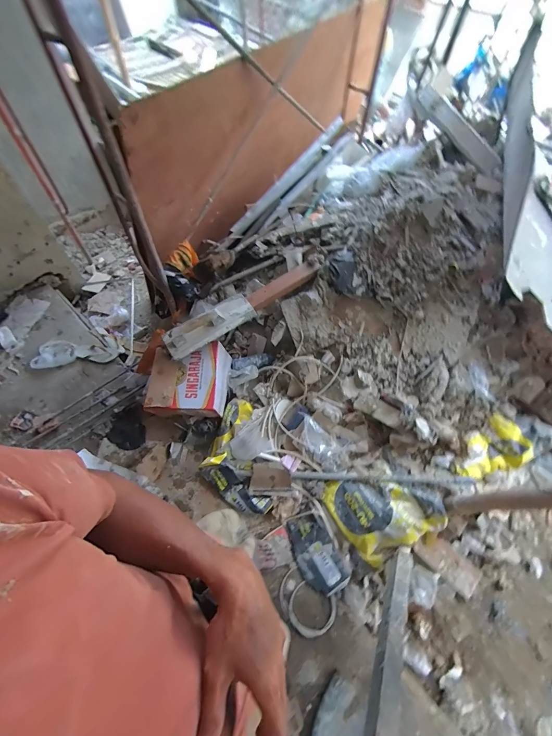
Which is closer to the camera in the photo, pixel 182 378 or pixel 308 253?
pixel 182 378

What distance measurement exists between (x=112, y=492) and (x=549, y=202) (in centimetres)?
246.4

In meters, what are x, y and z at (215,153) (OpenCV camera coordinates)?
(-0.280, -0.999, 1.408)

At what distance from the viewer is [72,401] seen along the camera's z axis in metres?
1.520

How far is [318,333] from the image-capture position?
4.539 ft

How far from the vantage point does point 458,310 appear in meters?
1.302

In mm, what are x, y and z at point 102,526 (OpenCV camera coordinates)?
(-203, 185, 354)

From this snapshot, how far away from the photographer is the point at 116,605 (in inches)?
8.99

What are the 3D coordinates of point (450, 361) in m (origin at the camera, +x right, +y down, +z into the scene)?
(0.766, -0.029, 1.332)

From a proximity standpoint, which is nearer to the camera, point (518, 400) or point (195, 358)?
point (195, 358)

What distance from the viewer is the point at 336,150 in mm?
1569

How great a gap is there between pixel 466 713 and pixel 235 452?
49.51 inches

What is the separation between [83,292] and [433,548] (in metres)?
2.503

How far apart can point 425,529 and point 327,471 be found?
43.5 centimetres

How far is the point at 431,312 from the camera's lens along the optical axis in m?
1.316

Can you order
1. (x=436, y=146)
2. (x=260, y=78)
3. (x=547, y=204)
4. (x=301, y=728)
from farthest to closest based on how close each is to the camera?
(x=547, y=204), (x=436, y=146), (x=260, y=78), (x=301, y=728)

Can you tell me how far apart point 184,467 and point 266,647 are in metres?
1.173

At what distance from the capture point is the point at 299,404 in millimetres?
1383

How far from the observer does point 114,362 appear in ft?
5.453

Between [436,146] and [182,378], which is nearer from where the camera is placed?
[182,378]

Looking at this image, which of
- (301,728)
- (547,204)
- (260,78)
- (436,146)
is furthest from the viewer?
(547,204)

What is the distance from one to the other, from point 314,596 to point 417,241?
1.480 meters

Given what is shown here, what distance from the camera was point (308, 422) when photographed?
52.27 inches
